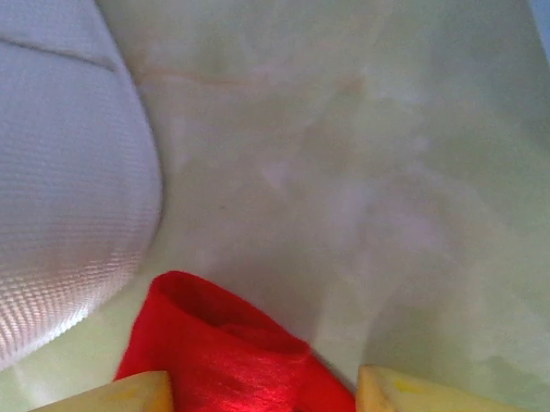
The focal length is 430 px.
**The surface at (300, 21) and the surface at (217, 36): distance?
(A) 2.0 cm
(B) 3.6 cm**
A

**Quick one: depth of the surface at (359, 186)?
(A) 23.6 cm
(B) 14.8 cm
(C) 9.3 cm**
C

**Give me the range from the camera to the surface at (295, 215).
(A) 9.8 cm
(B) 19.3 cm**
A

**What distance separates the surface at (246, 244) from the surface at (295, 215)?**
1.4 cm

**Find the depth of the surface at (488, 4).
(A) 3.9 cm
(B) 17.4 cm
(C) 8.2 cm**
C

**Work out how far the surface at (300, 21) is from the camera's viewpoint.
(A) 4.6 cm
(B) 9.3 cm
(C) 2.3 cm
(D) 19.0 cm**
B

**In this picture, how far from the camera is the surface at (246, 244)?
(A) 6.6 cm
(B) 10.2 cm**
B

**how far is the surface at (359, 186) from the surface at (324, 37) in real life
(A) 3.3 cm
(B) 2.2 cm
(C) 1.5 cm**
A

